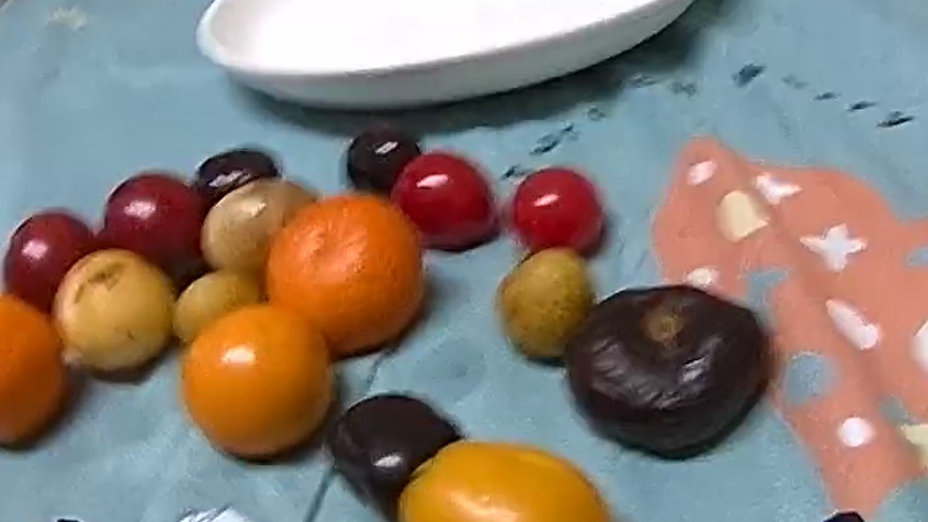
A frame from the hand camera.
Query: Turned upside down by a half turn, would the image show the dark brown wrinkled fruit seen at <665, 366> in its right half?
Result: No
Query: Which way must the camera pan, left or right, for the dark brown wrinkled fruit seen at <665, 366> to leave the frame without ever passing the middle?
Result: Left
